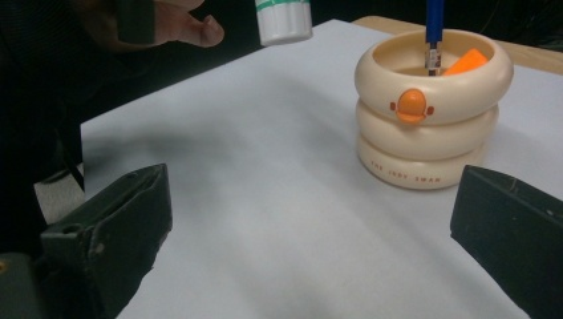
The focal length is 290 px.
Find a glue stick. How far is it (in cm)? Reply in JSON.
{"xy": [284, 15], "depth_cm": 12.8}
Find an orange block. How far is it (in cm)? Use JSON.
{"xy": [474, 59], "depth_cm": 19.9}
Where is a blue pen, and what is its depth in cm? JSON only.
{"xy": [433, 37], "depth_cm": 22.2}
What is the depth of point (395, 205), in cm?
23.2
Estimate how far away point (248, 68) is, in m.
0.485
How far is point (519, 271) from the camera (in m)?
0.067
